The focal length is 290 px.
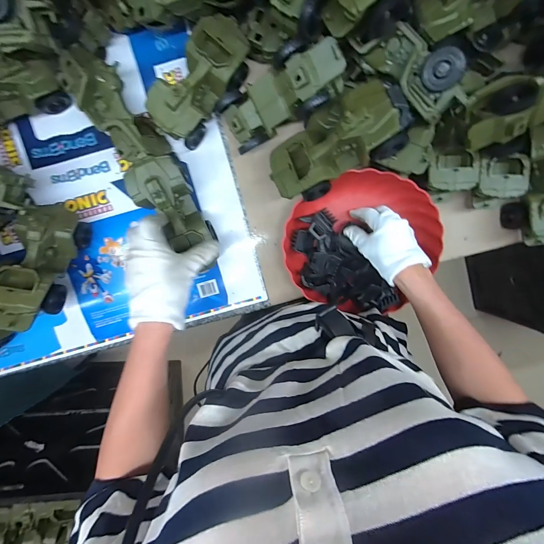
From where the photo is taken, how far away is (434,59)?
33.3 cm

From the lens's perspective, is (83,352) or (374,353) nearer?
(374,353)

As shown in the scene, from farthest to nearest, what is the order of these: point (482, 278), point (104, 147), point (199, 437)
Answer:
point (482, 278)
point (104, 147)
point (199, 437)

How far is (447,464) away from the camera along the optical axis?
175mm

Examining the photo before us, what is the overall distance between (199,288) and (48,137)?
0.355 meters

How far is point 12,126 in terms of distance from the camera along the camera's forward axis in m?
0.478

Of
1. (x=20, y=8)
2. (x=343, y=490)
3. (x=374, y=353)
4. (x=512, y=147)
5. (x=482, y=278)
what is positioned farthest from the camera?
(x=482, y=278)

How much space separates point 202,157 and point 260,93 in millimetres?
144

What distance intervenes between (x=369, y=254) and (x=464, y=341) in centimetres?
16.2

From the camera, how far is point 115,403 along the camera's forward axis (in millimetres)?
342

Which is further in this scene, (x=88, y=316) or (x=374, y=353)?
(x=88, y=316)

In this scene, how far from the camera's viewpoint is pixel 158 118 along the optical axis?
418 millimetres

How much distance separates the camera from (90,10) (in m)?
0.404

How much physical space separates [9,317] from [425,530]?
0.504 metres

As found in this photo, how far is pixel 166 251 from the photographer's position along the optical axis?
0.372 m

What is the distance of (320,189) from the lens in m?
0.434

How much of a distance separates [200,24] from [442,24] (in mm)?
318

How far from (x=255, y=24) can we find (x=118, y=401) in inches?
20.88

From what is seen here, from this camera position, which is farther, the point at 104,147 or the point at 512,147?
the point at 104,147

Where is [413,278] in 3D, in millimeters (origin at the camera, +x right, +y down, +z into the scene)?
(188, 9, 388)

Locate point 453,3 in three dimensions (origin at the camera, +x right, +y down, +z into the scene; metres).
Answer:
(0.223, -0.330, 0.357)

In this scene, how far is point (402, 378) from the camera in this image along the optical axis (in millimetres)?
248

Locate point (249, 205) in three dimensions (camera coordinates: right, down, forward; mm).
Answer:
(-40, -118, 514)
